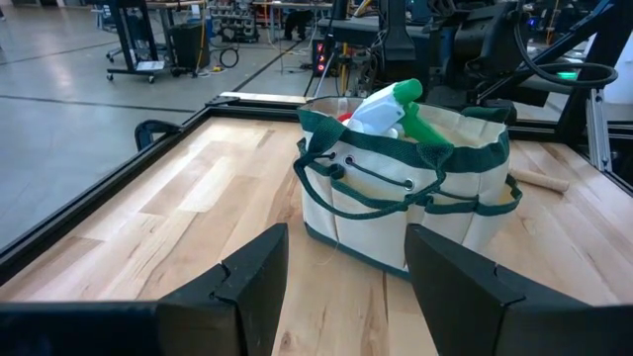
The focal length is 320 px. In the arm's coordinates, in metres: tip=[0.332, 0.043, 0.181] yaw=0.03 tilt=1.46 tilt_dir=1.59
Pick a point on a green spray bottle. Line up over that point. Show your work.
Green spray bottle: at (396, 107)
Spot straight below the gripper: below the image
Error right in the image ~ 0.052 m
Error up in the image ~ 0.172 m
Image right, in the arm's axes = (cos(yaw), sin(yaw)) = (cos(0.03), sin(0.03)) = (1.000, 0.030)
Image up, in the arm's axes = (-sin(yaw), cos(yaw)) = (-0.030, 1.000)
Move = error right * image right + error up * image up = 0.052 * (1.000, 0.030) + 0.172 * (-0.030, 1.000) = (0.047, 0.174) m
Goal = tip + move = (0.332, 0.043) + (0.047, 0.174) = (0.379, 0.217) m
Distance to move = sqrt(0.047**2 + 0.174**2) = 0.180 m
Lined up to begin with (within 0.02 m)? 0.180 >= 0.02, so no
